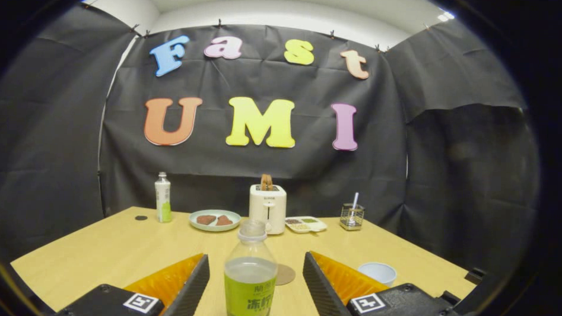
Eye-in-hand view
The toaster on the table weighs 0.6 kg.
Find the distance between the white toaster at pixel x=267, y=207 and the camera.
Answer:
593 millimetres
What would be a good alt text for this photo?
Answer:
A gripper's view of a table with bottles, a toaster and dishes, in front of a black backdrop with colourful letters reading "Fast UMI".
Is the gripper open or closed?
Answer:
The gripper is open, with a wide gap between its two jaws.
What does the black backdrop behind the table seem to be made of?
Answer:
It seems to be made of fabric or a similar sheet material.
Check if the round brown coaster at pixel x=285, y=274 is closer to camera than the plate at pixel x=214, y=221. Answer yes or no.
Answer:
yes
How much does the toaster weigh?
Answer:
0.6 kg
